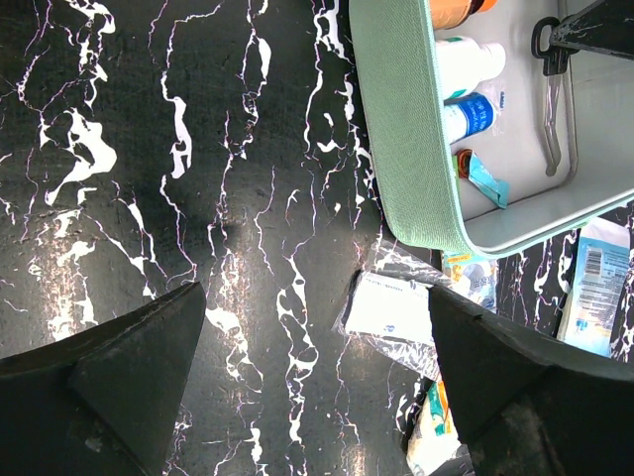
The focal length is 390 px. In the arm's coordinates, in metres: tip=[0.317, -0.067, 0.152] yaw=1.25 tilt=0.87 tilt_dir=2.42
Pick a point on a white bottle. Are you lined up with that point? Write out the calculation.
White bottle: pixel (468, 63)
Where the gripper would land, going straight down: (231, 252)
Gap right in the image ≈ 0.165 m
Gap up in the image ≈ 0.142 m
Image right, in the arm's axes = (cos(yaw), sin(yaw)) = (cos(1.25), sin(1.25)) = (0.315, 0.949)
Image up, in the arm's axes = (-sin(yaw), cos(yaw)) = (-0.949, 0.315)
Move = gap right × image right + gap up × image up = 0.165 × (0.315, 0.949) + 0.142 × (-0.949, 0.315) = (-0.083, 0.201) m
Target = tip + move = (0.317, -0.067) + (-0.083, 0.201) = (0.234, 0.134) m
Distance to move = √((-0.083)² + 0.201²) = 0.217 m
Lined up (within 0.02 m)? 0.217 ≥ 0.02, so no
